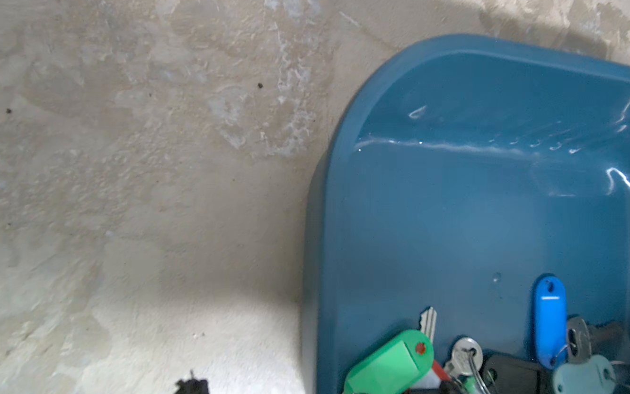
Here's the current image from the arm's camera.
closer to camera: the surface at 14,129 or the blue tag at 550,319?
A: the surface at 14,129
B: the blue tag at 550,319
A
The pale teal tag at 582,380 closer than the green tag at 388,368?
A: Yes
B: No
B
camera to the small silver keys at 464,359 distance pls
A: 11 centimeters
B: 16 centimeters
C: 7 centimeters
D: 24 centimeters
B
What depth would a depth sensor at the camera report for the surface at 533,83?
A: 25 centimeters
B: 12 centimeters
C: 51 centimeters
B
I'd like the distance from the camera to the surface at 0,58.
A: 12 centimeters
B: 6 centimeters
A
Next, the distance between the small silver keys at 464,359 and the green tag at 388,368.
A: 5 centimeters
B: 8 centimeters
A
